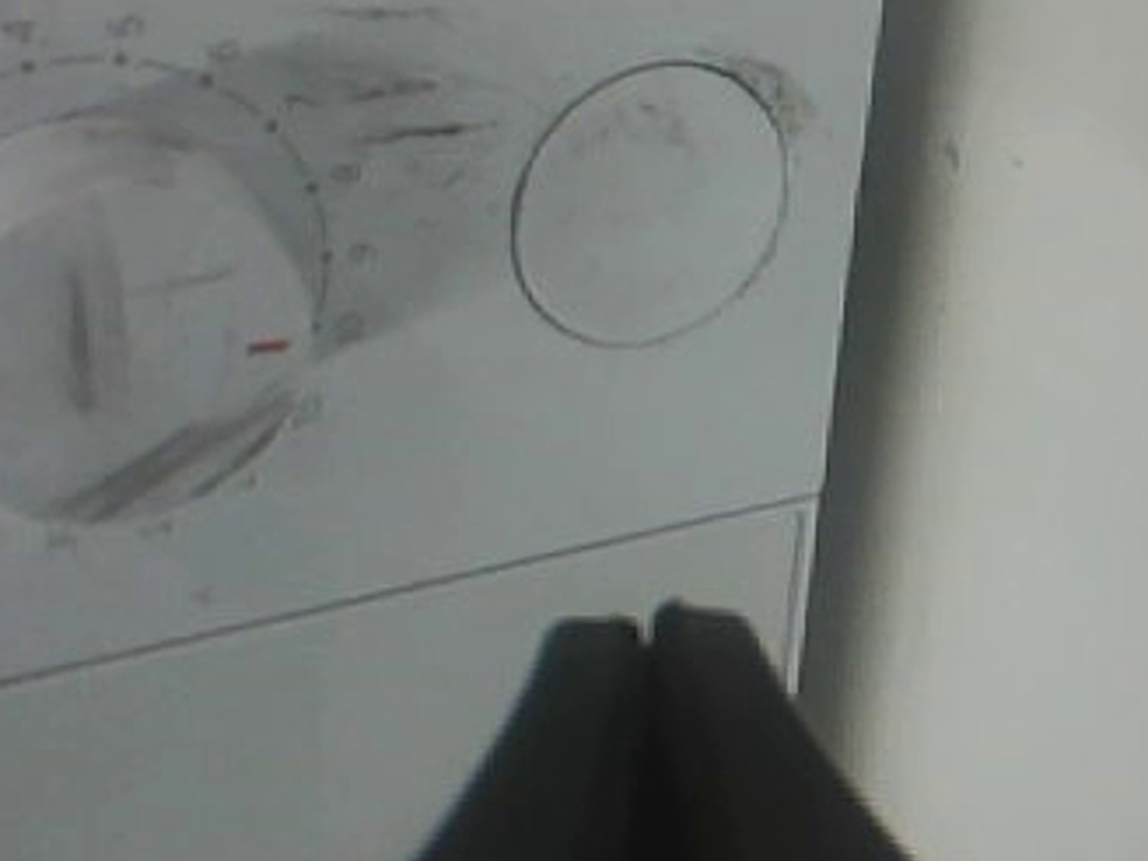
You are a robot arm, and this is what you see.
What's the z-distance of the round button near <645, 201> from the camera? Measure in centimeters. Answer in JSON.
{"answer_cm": 20.2}
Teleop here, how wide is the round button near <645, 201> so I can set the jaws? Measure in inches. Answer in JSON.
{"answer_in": 1.4}
